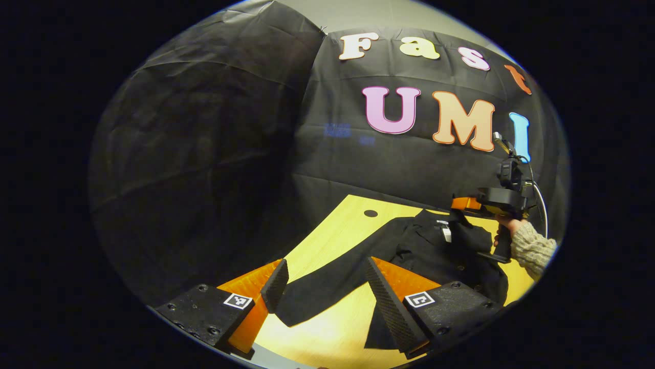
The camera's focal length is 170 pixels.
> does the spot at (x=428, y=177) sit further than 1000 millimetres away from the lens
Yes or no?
No.
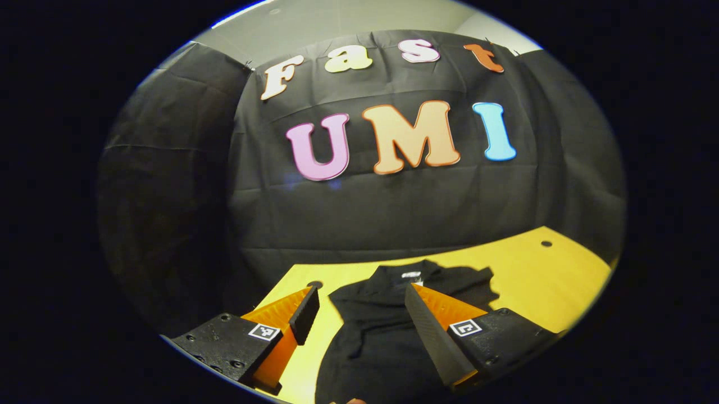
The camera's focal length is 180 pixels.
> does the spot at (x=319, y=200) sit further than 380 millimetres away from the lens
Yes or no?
Yes.
